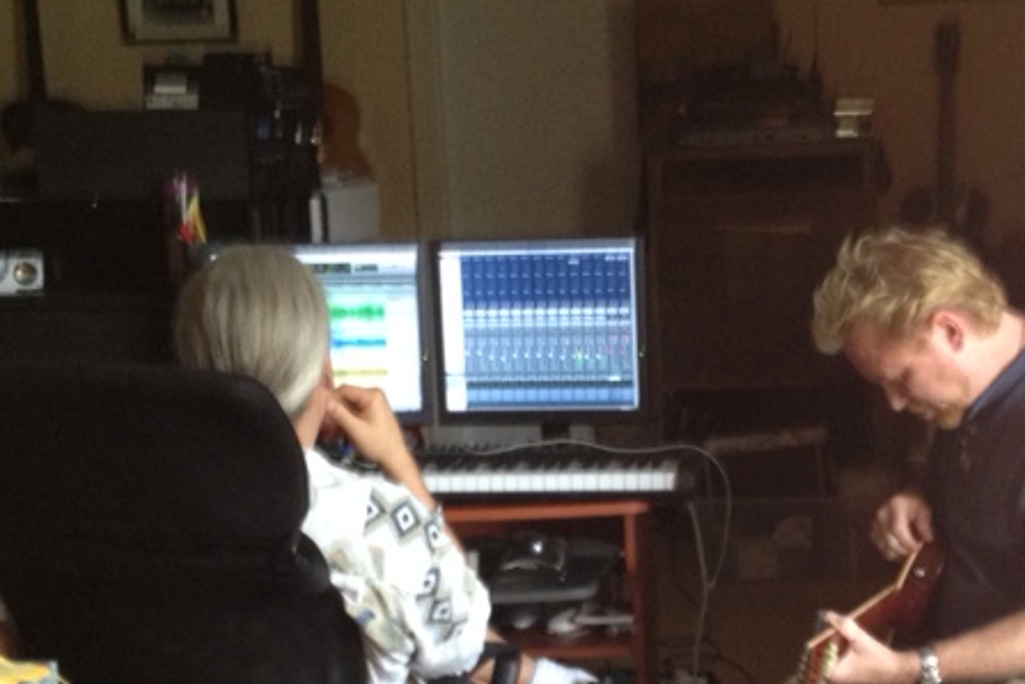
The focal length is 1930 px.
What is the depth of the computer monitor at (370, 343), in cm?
315.6
